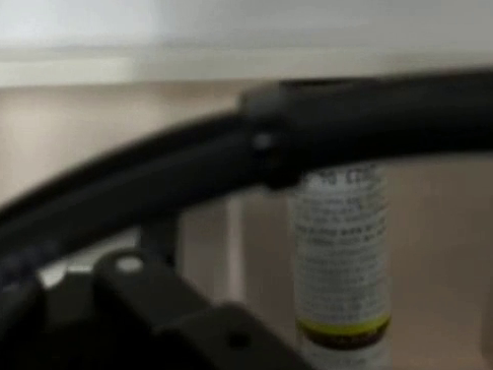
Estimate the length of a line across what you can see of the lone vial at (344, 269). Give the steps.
True size ≈ 2.3 cm
Edges: (293, 272), (389, 267)
Size in pixels = √((389 − 293)² + (272 − 267)²) = 96 px
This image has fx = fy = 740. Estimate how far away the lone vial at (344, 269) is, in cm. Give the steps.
Distance from the camera = focal length × true size ÷ size in pixels = 740 × 2.3 ÷ 96 = 17.7 cm
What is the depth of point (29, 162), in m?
0.186
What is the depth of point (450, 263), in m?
0.196
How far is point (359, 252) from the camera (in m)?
0.174
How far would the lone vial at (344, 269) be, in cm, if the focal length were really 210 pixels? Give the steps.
Distance from the camera = focal length × true size ÷ size in pixels = 210 × 2.3 ÷ 96 = 5.0 cm
